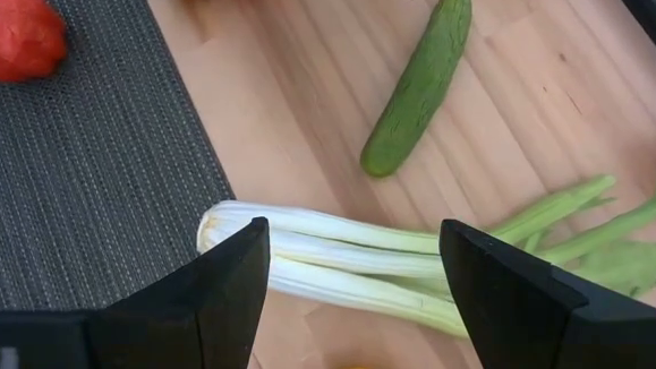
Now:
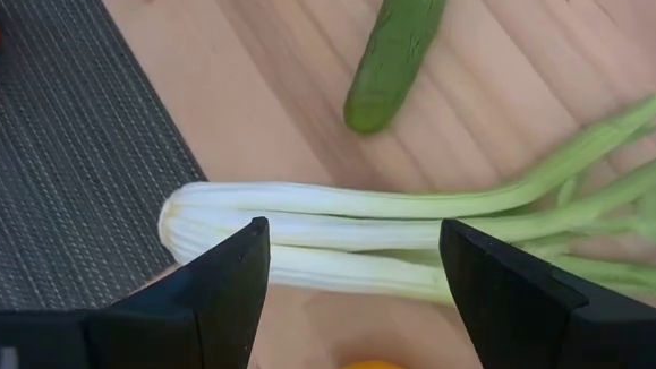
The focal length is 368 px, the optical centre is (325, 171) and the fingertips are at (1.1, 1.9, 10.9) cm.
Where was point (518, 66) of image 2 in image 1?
[503, 137]
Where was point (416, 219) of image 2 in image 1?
[411, 251]
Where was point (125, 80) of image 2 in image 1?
[173, 104]
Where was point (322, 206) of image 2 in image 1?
[335, 233]
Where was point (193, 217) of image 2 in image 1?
[228, 230]
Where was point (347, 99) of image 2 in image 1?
[364, 148]
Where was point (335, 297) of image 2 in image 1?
[334, 310]
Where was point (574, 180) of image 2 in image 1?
[539, 235]
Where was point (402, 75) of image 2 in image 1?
[411, 134]
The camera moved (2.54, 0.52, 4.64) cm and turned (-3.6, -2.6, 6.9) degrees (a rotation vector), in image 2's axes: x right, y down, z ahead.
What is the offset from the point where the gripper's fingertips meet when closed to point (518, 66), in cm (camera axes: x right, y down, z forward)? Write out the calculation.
Same point in image 1: (503, 137)
Lens distortion: small
With the camera's turn undone = (503, 137) rotated by (3.6, 2.6, -6.9) degrees = (519, 90)
Parallax in y = 90 - 66 = 24 px
Pixels from centre = 90 - 171 = -81 px
Depth = (focal length × move down - pixels from centre × move ahead) / parallax = (368 × 0.52 - (-81) × 4.64) / 24 = (191.36 - (-375.84)) / 24 = 567.2 / 24 = 23.6 cm
Right of the camera = (x - centre x) × depth / focal length = (518 - 325) × 23.6 / 368 = 12.4 cm
Down from the camera = (y - centre y) × depth / focal length = (66 - 171) × 23.6 / 368 = -6.7 cm
From the fingertips = (right, down, depth) - fingertips = (12.4, -6.7, 23.6) - (1.1, 1.9, 10.9) = (11.3, -8.6, 12.7) cm
Would the fingertips close on that exact spot? no
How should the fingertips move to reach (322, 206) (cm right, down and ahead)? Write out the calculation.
Same point in image 1: (335, 233)
Lens distortion: small
With the camera's turn undone = (335, 233) rotated by (3.6, 2.6, -6.9) degrees = (358, 207)
Parallax in x = 358 - 322 = 36 px
Pixels from centre = 358 - 325 = 33 px
Depth = (focal length × move right - pixels from centre × move ahead) / parallax = (368 × 2.54 - 33 × 4.64) / 36 = (934.72 - 153.12) / 36 = 781.6 / 36 = 21.7 cm
Right of the camera = (x - centre x) × depth / focal length = (322 - 325) × 21.7 / 368 = -0.2 cm
Down from the camera = (y - centre y) × depth / focal length = (206 - 171) × 21.7 / 368 = 2.1 cm
From the fingertips = (right, down, depth) - fingertips = (-0.2, 2.1, 21.7) - (1.1, 1.9, 10.9) = (-1.3, 0.2, 10.8) cm
Would the fingertips close on that exact spot? no
